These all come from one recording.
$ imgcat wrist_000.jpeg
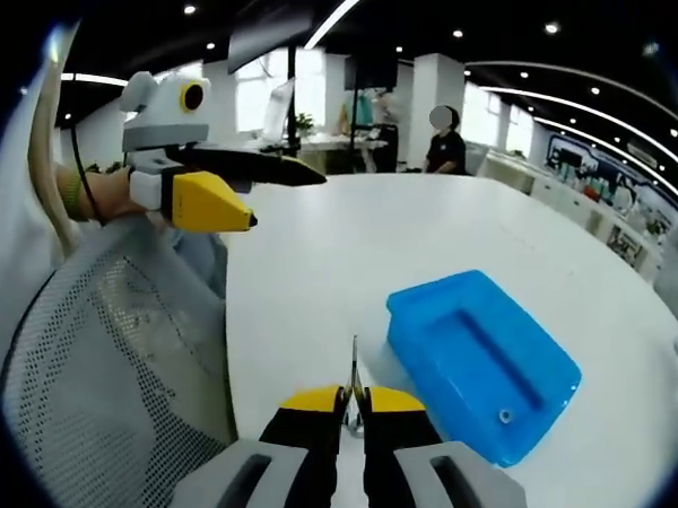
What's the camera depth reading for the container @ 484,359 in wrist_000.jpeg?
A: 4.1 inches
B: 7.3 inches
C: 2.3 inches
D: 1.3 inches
B
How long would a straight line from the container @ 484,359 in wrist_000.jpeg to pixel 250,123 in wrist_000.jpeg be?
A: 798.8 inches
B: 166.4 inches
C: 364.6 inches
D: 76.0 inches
B
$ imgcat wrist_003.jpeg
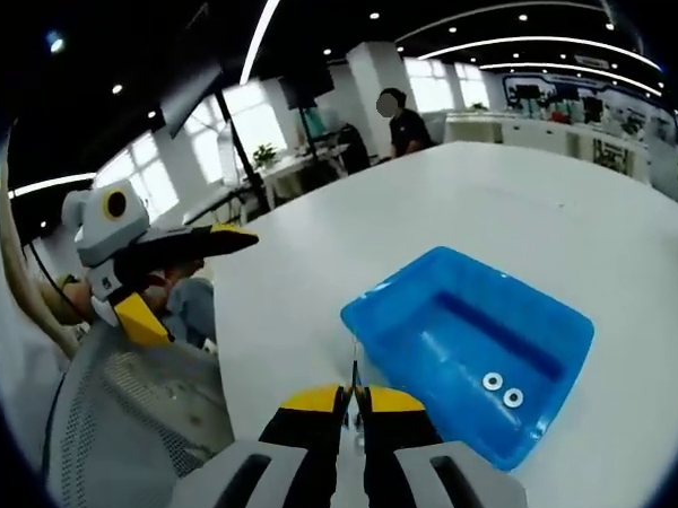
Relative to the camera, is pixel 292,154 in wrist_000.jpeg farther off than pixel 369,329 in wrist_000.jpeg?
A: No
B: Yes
B
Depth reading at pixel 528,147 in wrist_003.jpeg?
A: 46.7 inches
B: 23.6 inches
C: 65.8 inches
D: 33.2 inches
C
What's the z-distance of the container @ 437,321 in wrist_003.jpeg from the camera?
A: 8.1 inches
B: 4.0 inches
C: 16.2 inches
A
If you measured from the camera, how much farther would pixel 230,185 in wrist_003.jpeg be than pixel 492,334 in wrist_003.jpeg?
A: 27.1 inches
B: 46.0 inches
A
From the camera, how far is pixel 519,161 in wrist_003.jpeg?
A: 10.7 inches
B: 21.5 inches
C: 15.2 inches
B
